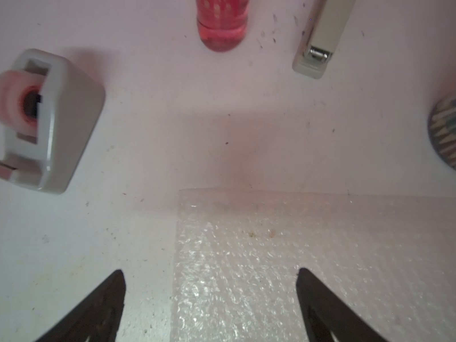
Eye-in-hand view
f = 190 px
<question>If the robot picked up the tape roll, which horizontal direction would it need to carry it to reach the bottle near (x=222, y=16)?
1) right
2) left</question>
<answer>1) right</answer>
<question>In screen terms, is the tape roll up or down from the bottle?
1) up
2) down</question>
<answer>2) down</answer>
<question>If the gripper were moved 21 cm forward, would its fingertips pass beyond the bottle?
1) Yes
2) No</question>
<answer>1) Yes</answer>
